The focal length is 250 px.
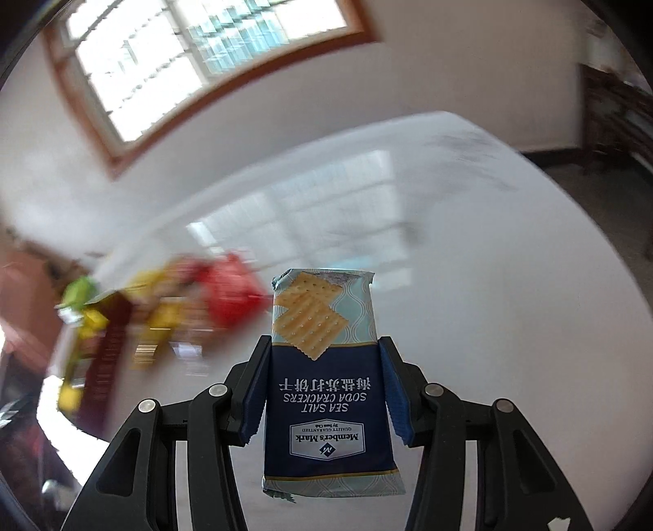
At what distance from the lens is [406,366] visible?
0.092 metres

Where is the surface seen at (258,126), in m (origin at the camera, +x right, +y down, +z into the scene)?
(-0.289, -0.654, 0.923)

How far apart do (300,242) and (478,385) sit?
210 mm

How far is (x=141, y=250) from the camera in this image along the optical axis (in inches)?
18.96

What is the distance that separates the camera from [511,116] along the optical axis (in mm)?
843

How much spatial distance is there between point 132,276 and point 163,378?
0.332 metres

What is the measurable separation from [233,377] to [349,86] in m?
1.119

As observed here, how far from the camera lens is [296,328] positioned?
11.1cm

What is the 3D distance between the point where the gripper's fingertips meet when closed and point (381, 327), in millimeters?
54

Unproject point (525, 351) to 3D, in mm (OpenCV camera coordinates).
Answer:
(127, 47, 117)

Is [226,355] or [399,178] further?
[399,178]

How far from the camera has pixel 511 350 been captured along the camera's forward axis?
12.1 centimetres

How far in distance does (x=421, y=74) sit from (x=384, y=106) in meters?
0.244

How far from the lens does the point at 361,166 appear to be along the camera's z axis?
0.333 m

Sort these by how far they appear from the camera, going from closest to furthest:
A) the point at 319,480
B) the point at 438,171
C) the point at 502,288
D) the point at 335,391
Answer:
the point at 319,480, the point at 335,391, the point at 502,288, the point at 438,171

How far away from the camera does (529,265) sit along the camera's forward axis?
150 mm

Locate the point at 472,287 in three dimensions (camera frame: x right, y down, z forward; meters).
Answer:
(0.108, 0.008, 0.161)

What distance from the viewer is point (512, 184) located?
21.1cm

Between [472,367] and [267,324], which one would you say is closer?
[472,367]

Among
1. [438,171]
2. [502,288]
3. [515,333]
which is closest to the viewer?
[515,333]

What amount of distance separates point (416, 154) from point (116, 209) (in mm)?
1617

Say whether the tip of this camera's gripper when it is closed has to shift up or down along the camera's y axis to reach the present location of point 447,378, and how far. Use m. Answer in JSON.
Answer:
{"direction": "down", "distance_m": 0.025}

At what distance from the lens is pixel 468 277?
0.547 feet

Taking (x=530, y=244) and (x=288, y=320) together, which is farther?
(x=530, y=244)

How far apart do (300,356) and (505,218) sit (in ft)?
0.711

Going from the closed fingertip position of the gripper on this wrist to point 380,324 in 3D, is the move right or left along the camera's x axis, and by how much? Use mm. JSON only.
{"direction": "right", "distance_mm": 38}

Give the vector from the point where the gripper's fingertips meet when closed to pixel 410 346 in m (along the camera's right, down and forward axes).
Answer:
(0.054, 0.008, 0.023)
